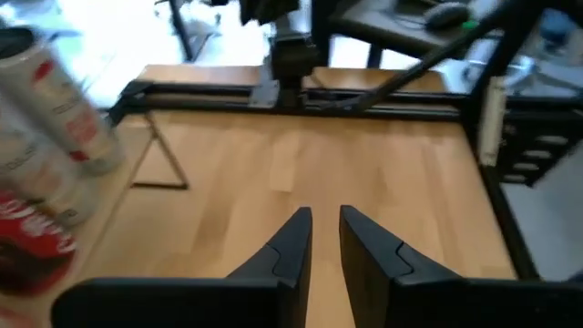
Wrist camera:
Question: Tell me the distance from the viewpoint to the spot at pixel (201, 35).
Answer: 237.8 cm

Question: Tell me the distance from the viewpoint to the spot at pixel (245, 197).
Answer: 50.2 cm

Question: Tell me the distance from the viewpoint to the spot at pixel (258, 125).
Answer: 60.9 cm

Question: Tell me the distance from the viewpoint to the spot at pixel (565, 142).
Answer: 59.2 cm

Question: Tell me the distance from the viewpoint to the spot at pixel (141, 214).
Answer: 48.6 cm

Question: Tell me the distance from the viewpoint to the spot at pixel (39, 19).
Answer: 269.8 cm

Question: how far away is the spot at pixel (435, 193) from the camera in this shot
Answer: 49.6 cm

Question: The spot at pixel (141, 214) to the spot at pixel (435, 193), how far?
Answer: 49.3 cm

